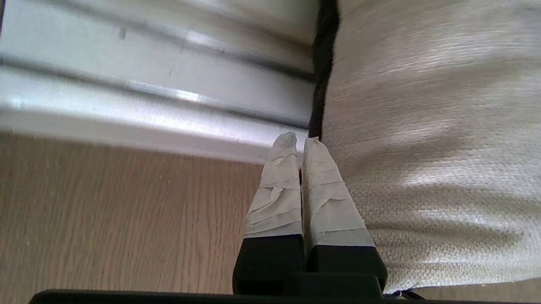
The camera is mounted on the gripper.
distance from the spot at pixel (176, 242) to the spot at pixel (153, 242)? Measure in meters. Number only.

0.018

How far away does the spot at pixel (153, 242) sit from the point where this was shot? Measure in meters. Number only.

0.218

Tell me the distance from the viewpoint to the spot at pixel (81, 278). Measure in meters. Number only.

0.200

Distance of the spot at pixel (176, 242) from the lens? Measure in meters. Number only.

0.225

